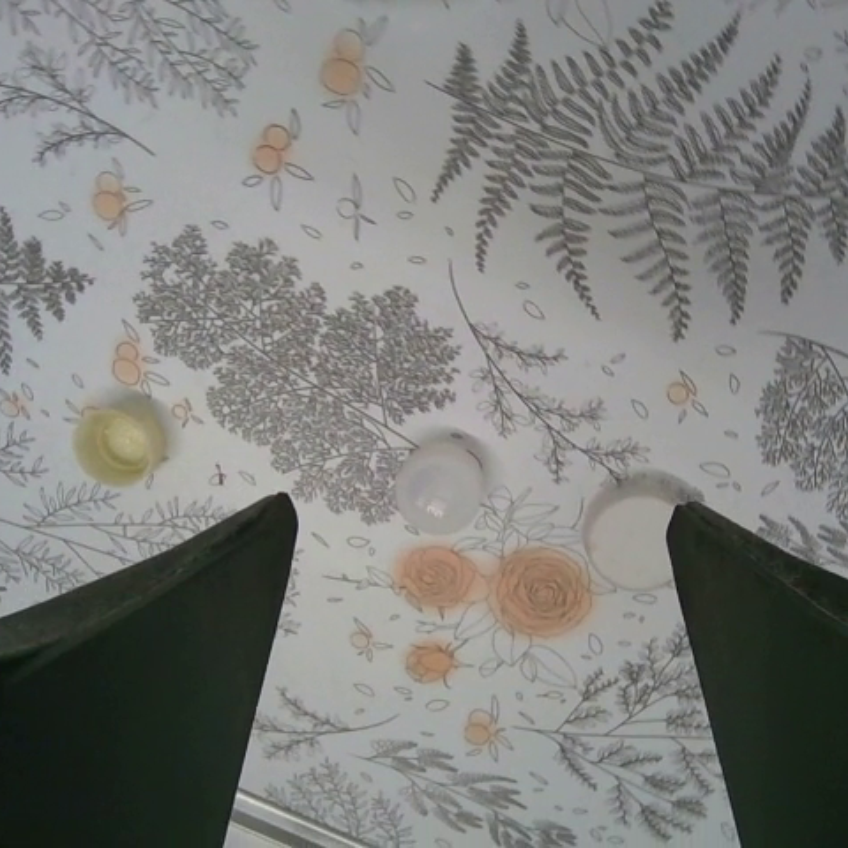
Question: If the whitish cap seen at (442, 483) and the pale yellow cap seen at (121, 439) were packed in a box in reverse order from how the photo shows them, which side would the whitish cap seen at (442, 483) be on, left or right?
Answer: Left.

Question: After a quarter turn counterclockwise, is the pale yellow cap seen at (121, 439) below or above the whitish cap seen at (442, 483)?
Answer: Below.

